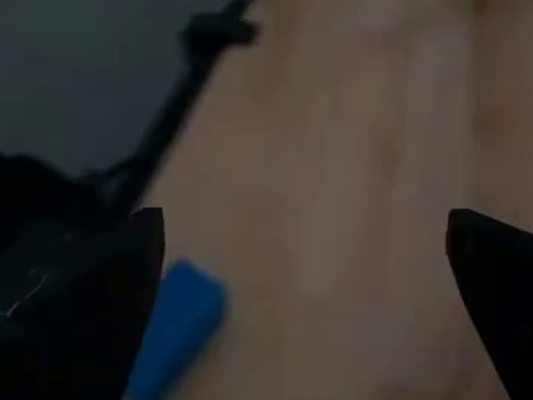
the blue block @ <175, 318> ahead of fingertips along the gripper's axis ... 0.080m
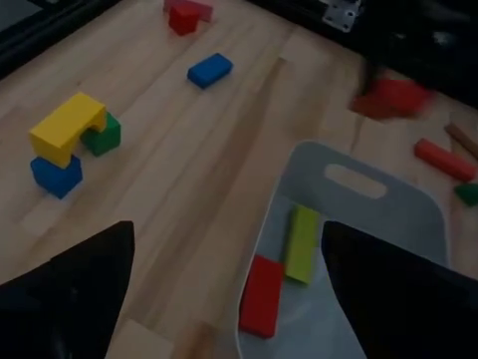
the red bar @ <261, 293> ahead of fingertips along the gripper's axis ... 0.117m
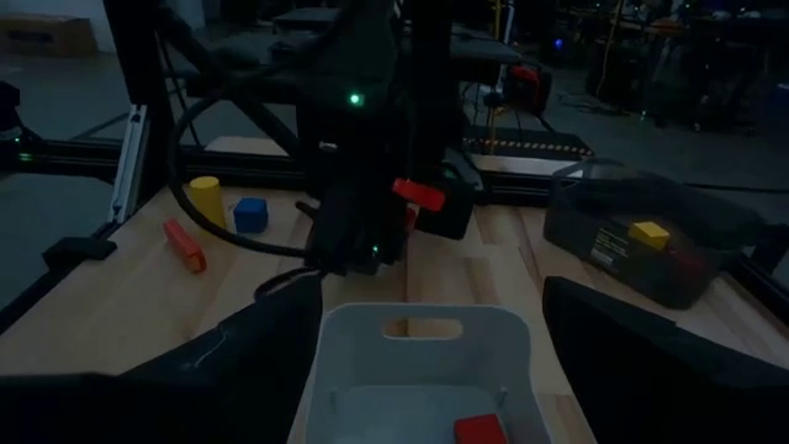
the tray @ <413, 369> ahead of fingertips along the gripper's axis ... 0.147m
